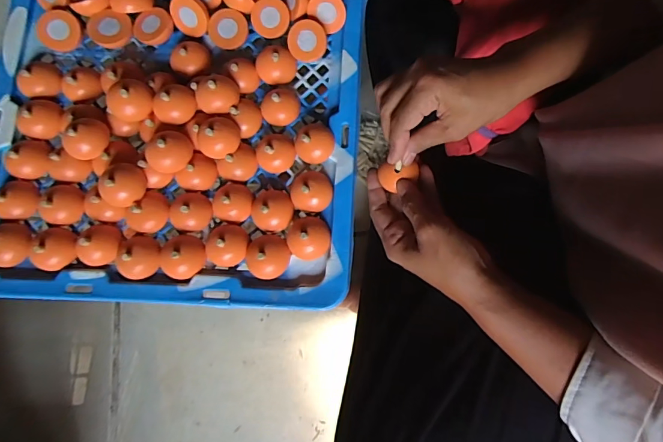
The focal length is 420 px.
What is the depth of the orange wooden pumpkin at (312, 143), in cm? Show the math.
Opposite edges: (314, 123), (314, 165)
True span ≈ 3.9 cm
Span in pixels = 165 − 123 = 42 px
Depth = focal length × true span / span in pixels = 420 × 3.9 / 42 = 39.0 cm
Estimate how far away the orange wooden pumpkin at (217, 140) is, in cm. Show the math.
Opposite edges: (194, 141), (240, 141)
True span ≈ 4.3 cm
Span in pixels = 240 − 194 = 46 px
Depth = focal length × true span / span in pixels = 420 × 4.3 / 46 = 39.3 cm
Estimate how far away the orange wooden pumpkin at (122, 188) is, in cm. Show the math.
Opposite edges: (97, 185), (147, 185)
True span ≈ 4.4 cm
Span in pixels = 147 − 97 = 50 px
Depth = focal length × true span / span in pixels = 420 × 4.4 / 50 = 37.0 cm
